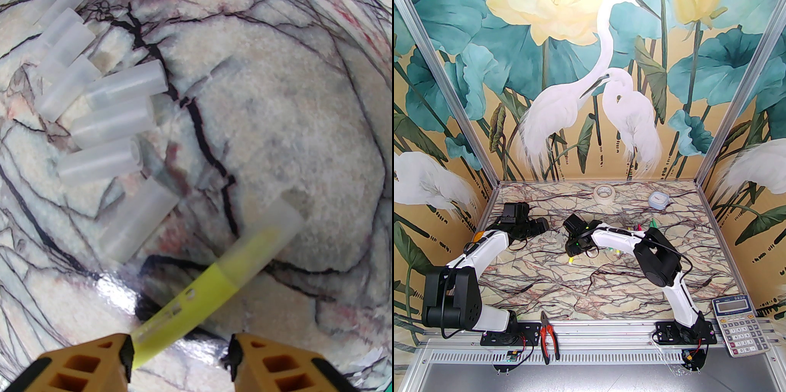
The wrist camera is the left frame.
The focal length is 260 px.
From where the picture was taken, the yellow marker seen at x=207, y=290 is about ninety-two millimetres away.
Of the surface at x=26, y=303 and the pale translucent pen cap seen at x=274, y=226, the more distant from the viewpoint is the surface at x=26, y=303.
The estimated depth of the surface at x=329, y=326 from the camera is ninety-seven millimetres.
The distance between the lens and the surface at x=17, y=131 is one hundred nineteen millimetres.
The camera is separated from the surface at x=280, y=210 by ninety-eight millimetres.
